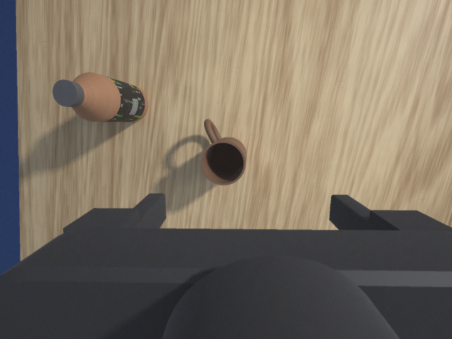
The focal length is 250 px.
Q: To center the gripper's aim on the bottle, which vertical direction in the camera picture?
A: up
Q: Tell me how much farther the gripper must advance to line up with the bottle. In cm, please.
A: 17.3
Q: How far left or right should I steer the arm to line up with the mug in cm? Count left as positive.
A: 2.5
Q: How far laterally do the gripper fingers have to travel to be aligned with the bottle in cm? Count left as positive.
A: 17.5
